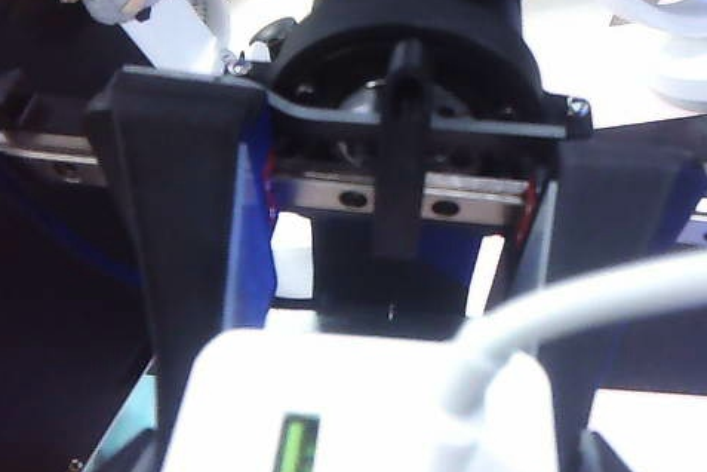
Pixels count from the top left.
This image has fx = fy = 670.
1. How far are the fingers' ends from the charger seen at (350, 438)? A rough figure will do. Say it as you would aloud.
twenty-one millimetres
